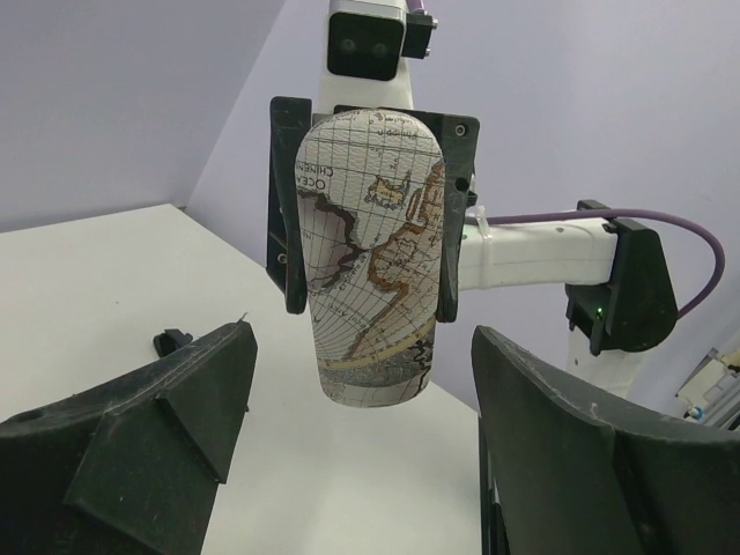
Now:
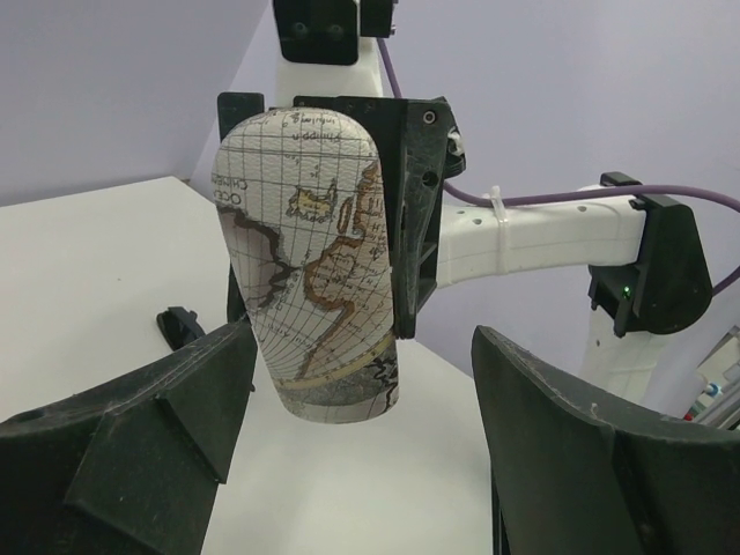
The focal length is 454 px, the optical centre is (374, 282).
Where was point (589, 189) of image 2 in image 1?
[566, 211]
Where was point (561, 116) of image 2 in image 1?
[543, 148]
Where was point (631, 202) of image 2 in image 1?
[604, 226]
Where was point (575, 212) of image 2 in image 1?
[553, 232]
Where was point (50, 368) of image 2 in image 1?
[48, 387]
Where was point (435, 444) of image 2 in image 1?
[426, 466]
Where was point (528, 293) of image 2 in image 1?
[516, 317]
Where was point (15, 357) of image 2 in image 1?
[15, 377]
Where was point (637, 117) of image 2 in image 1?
[614, 150]
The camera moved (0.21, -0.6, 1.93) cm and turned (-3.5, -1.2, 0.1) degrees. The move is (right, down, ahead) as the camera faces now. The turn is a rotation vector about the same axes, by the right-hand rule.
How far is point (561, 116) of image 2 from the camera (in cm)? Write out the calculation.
Same point in image 1: (543, 148)
Lens distortion: small
Without the rotation = (543, 148) rotated by (3.5, 1.2, -0.1) degrees = (557, 116)
Shift in x = 557 - 561 = -4 px, too small to triangulate
Depth ≈ 69.5 cm
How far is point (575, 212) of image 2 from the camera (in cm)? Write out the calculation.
Same point in image 1: (553, 232)
Lens distortion: small
Without the rotation = (553, 232) rotated by (3.5, 1.2, -0.1) degrees = (566, 203)
Shift in x = 566 - 575 = -9 px, too small to triangulate
Depth ≈ 34.6 cm
